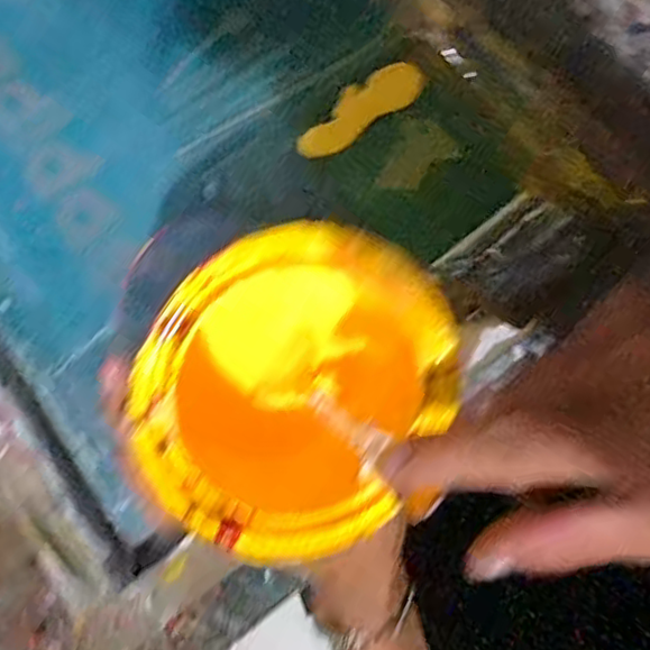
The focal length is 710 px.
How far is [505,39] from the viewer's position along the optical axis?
51.8 centimetres

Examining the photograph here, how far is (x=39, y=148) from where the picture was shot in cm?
54.1

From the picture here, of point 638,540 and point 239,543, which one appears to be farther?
point 239,543

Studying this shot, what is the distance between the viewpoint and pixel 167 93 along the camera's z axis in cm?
54.6

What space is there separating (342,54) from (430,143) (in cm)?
9.8

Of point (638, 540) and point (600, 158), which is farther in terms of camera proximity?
point (600, 158)

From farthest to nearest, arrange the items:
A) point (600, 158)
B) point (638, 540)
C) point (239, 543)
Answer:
1. point (600, 158)
2. point (239, 543)
3. point (638, 540)

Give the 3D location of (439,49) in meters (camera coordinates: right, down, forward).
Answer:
(0.088, -0.213, 0.526)

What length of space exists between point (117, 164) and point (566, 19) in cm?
36.4

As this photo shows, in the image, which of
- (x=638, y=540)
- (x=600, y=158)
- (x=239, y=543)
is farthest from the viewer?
(x=600, y=158)

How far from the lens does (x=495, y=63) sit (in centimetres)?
51.9

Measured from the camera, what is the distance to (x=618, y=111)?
51.6 cm

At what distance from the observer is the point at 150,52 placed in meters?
0.553

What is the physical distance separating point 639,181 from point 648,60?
102 mm

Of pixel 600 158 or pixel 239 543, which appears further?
pixel 600 158

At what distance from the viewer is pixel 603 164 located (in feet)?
1.682

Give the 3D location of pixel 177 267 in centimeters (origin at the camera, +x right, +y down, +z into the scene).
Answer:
(-10.5, -4.4, 52.0)

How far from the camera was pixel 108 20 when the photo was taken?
0.558 m

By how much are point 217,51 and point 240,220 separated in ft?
0.470

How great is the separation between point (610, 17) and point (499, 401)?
0.314 m

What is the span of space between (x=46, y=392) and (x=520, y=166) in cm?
37.5

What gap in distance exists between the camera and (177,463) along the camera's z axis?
0.783 ft

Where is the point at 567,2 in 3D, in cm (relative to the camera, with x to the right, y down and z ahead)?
(19.1, -25.5, 53.1)
